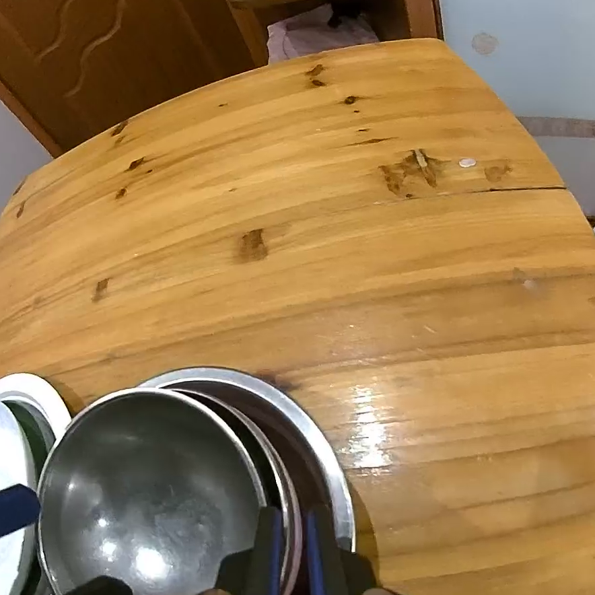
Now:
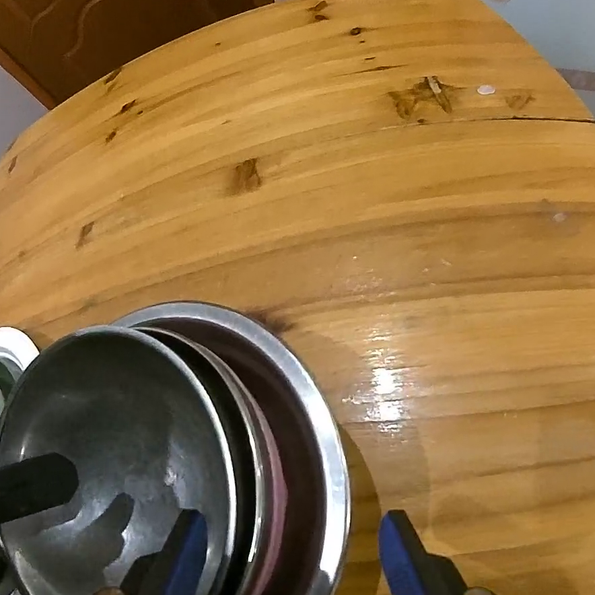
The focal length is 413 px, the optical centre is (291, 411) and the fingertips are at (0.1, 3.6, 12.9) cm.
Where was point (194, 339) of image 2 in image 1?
[223, 399]
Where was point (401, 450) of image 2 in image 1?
[392, 491]
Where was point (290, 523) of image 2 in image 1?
[306, 551]
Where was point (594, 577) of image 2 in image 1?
[562, 591]
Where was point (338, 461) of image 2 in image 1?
[344, 501]
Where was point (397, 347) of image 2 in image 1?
[389, 404]
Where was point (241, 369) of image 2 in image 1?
[262, 425]
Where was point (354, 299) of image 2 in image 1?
[352, 363]
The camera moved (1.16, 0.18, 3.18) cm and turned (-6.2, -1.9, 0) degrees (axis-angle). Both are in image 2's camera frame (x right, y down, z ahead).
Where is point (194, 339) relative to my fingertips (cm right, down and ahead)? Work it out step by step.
In image 1: (223, 399)
Lens distortion: small
Corrected for the turn = (223, 399) rotated by (6.2, 1.9, 0) degrees = (236, 354)
Parallax in x = 236 − 194 = 42 px
Pixels from centre = 236 − 291 = -55 px
Depth = (focal length × move right − pixels from centre × move ahead) / parallax = (413 × 1.16 − (-55) × 3.18) / 42 = (479.08 − (-174.9)) / 42 = 653.98 / 42 = 15.6 cm
Right of the camera ≈ -3.8 cm
Down from the camera ≈ -2.8 cm
Offset = (right, down, depth) − fingertips = (-3.8, -2.8, 15.6) − (0.1, 3.6, 12.9) = (-3.9, -6.4, 2.7) cm
Between the fingers? no
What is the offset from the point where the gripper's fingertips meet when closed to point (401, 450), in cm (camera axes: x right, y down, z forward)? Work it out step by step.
In image 1: (392, 491)
Lens distortion: small
Corrected for the turn = (392, 491) rotated by (6.2, 1.9, 0) degrees = (405, 446)
Parallax in x = 405 − 401 = 4 px, too small to triangulate
Depth by eye ≈ 16.4 cm
Right of the camera = (x − centre x) × depth / focal length = (401 − 291) × 16.4 / 413 = 4.4 cm
Down from the camera = (y − centre y) × depth / focal length = (450 − 411) × 16.4 / 413 = 1.5 cm
Offset = (right, down, depth) − fingertips = (4.4, 1.5, 16.4) − (0.1, 3.6, 12.9) = (4.3, -2.1, 3.5) cm
Between the fingers? no
